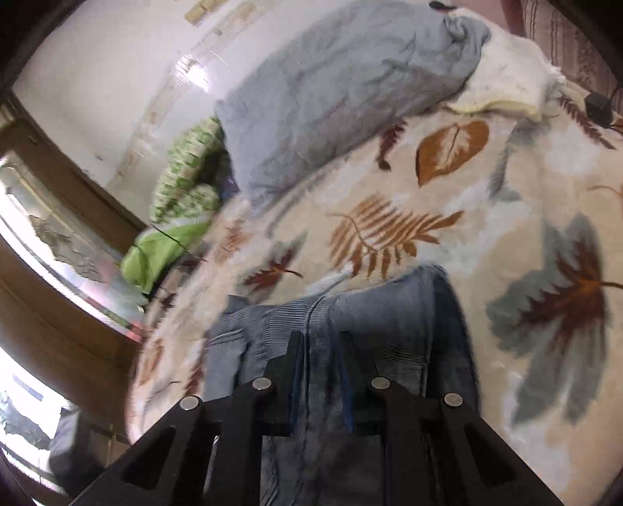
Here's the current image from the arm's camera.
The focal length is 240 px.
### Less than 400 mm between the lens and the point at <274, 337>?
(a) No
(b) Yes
b

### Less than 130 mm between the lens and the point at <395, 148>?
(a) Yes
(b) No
b

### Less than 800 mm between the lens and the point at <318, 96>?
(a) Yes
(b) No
a

